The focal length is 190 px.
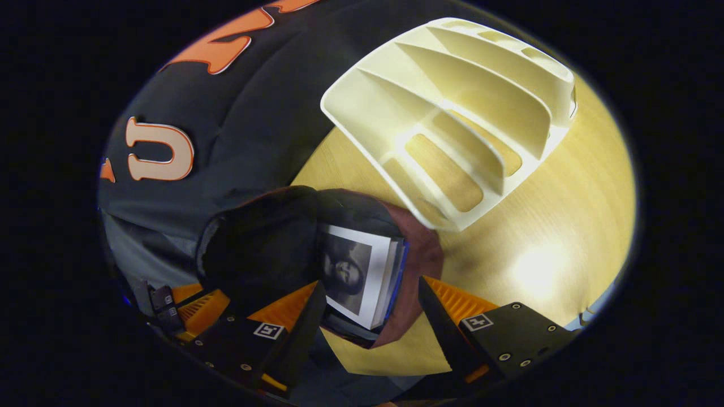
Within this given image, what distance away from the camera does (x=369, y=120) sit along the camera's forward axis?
257mm

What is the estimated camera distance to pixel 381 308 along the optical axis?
222mm

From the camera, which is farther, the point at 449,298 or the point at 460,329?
the point at 449,298

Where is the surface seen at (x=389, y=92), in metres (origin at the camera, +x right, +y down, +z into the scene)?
(0.041, -0.201, 0.223)

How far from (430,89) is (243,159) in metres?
0.499

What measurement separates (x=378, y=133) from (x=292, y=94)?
26.2cm

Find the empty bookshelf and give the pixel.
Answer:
(452, 112)

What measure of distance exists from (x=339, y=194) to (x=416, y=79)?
26.5cm

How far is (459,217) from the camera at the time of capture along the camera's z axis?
9.33 inches

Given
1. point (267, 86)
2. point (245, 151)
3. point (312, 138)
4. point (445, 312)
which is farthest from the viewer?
point (312, 138)

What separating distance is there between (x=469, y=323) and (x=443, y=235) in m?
0.209

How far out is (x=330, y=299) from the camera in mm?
285

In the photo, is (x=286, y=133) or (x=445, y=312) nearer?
(x=445, y=312)

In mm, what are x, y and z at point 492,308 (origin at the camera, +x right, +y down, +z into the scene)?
(76, 66, 69)

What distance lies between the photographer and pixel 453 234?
0.247 metres

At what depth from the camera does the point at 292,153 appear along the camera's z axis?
0.510 m

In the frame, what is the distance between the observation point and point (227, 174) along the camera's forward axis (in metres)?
0.423

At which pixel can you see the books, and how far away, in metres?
(362, 271), 0.245 metres

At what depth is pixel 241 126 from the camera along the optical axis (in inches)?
12.91
